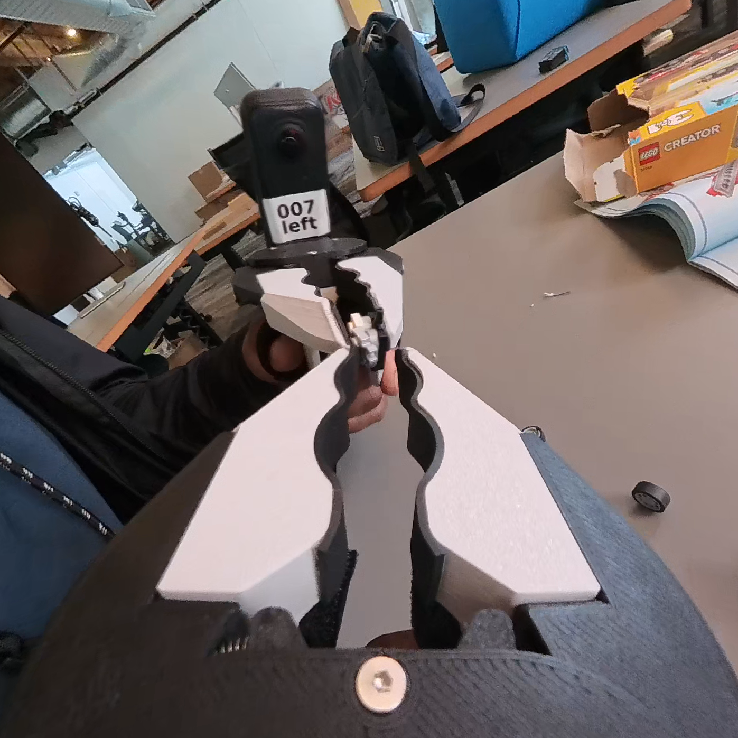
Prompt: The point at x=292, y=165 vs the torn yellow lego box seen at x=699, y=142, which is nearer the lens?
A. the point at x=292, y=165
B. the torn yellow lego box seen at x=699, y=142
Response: A.

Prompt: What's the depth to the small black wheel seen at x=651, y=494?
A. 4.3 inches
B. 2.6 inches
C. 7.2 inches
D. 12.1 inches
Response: C.

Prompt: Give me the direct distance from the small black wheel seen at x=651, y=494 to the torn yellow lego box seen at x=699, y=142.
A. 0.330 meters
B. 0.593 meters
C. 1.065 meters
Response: A.

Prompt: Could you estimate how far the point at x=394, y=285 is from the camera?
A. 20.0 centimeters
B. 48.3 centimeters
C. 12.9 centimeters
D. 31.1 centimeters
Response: A.

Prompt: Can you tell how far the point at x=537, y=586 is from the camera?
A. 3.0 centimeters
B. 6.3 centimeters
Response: B.

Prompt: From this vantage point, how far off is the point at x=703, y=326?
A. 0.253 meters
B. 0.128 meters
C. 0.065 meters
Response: A.

